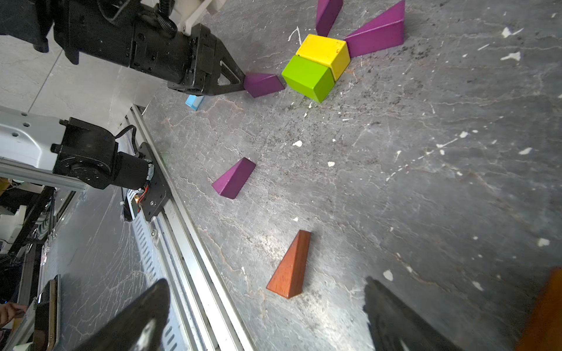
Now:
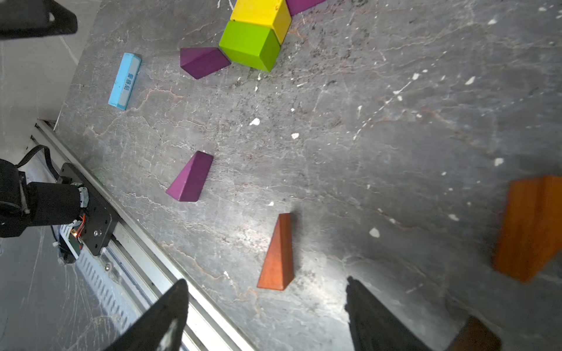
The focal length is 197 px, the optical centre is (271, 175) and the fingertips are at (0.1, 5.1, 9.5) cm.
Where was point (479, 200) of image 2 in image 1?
[512, 276]
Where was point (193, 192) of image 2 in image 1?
[233, 191]
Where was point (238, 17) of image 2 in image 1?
[303, 53]
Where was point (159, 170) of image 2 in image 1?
[209, 165]
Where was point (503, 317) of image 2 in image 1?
out of view
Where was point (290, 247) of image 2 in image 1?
[303, 263]
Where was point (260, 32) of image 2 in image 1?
[318, 68]
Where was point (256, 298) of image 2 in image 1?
[264, 300]
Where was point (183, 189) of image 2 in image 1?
[225, 186]
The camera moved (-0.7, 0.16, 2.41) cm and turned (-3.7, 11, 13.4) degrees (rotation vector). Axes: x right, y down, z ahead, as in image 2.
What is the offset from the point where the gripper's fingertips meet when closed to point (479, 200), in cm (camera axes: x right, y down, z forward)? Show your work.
Match in image 1: (512, 276)
Lens distortion: small
With the camera's turn undone = (512, 276) rotated by (3.7, -11, -13.4) degrees = (443, 201)
Shift in x = 443 - 479 = -36 px
Pixels from centre = 443 - 271 = 172 px
Depth = (focal length × move right - pixels from centre × move ahead) / shift = (197 × (-0.7) - 172 × 2.41) / (-36) = (-137.9 - 414.52) / (-36) = -552.42 / (-36) = 15.3 cm
Right of the camera ≈ 16.3 cm
Down from the camera ≈ 1.8 cm
Offset = (right, down, depth) - fingertips = (16.3, 1.8, 15.3) - (0.1, 5.1, 9.5) = (16.2, -3.3, 5.8) cm
If I closed now, would that point be between the fingertips? no
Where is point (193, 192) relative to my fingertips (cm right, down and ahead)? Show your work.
Match in image 1: (233, 191)
Lens distortion: small
With the camera's turn undone = (233, 191) rotated by (3.7, -11, -13.4) degrees = (196, 192)
Shift in x = 196 - 193 = 3 px, too small to triangulate
Depth by eye ≈ 23.6 cm
Right of the camera = (x - centre x) × depth / focal length = (193 - 271) × 23.6 / 197 = -9.3 cm
Down from the camera = (y - centre y) × depth / focal length = (192 - 175) × 23.6 / 197 = 2.0 cm
Offset = (right, down, depth) - fingertips = (-9.3, 2.0, 23.6) - (0.1, 5.1, 9.5) = (-9.4, -3.1, 14.1) cm
If I closed now, would that point be between the fingertips? no
